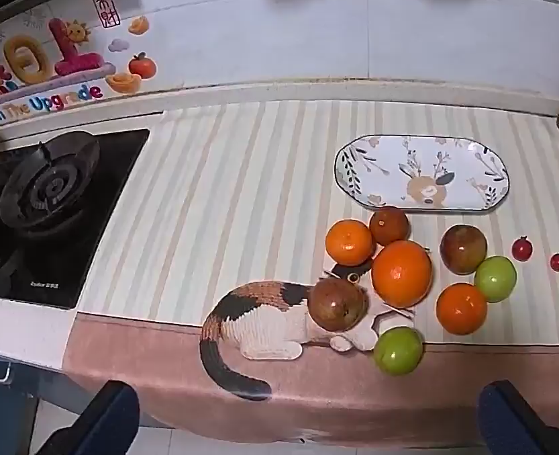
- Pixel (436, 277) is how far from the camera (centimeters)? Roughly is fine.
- 52 centimeters.
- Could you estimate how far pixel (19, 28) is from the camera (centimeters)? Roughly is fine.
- 67 centimeters.
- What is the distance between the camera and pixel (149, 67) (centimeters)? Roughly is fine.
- 76 centimeters.
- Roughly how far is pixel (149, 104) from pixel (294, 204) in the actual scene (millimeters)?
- 426 millimeters.
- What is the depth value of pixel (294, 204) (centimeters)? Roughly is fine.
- 63 centimeters.
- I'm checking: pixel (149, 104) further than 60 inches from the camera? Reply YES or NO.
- NO.
